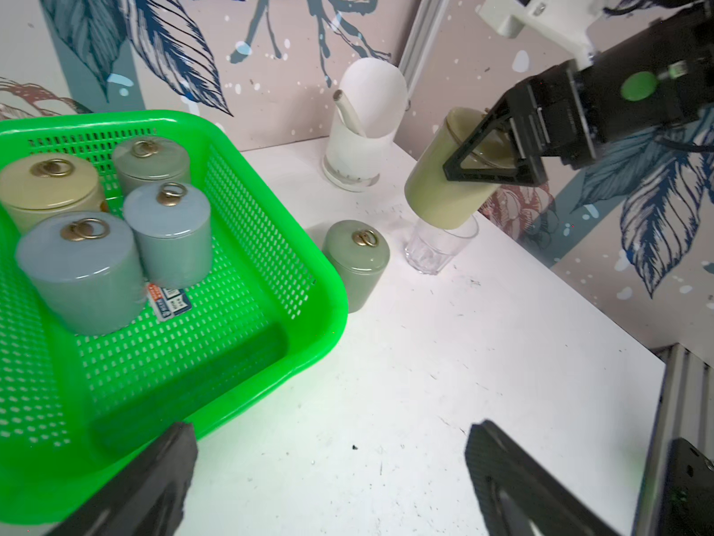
<question>Could you estimate how far the spot at pixel (664, 207) is from the camera?</question>
<answer>54 cm</answer>
<question>Could you estimate how far the spot at pixel (624, 285) is from the camera?</question>
<answer>61 cm</answer>
<question>Could you estimate how far the spot at pixel (459, 400) is from the camera?</question>
<answer>37 cm</answer>
<question>Could you estimate how far the spot at pixel (205, 71) is from the camera?</question>
<answer>46 cm</answer>
<question>Could you estimate how far the spot at pixel (56, 439) is from the camera?</question>
<answer>20 cm</answer>
